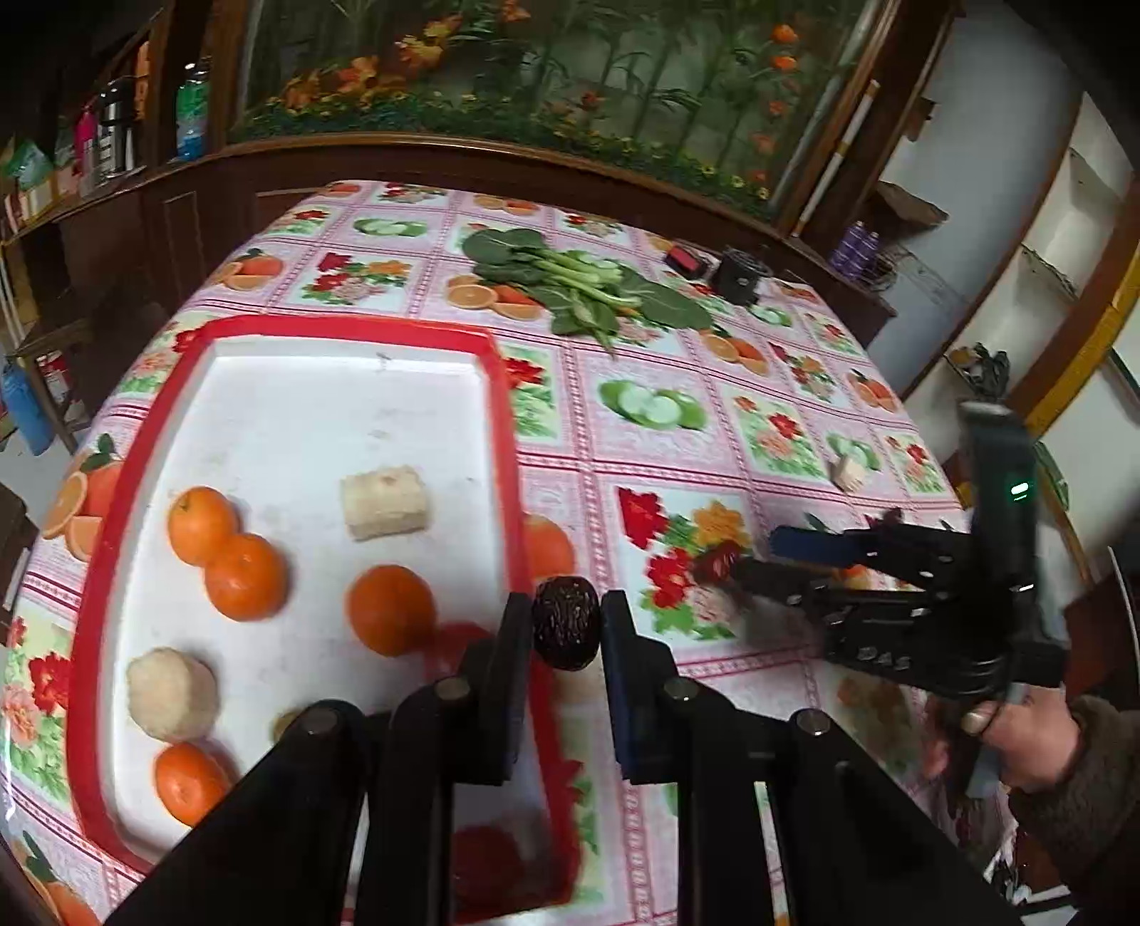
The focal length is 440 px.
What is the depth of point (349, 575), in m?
0.17
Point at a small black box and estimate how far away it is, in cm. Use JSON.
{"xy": [740, 276], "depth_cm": 47.1}
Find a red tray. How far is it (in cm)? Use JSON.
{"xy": [507, 456], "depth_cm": 21.1}
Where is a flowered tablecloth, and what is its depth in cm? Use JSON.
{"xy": [711, 370], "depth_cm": 36.5}
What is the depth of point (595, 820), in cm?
14.3
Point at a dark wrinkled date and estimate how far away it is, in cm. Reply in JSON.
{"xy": [568, 622], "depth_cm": 11.3}
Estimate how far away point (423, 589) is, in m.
0.16
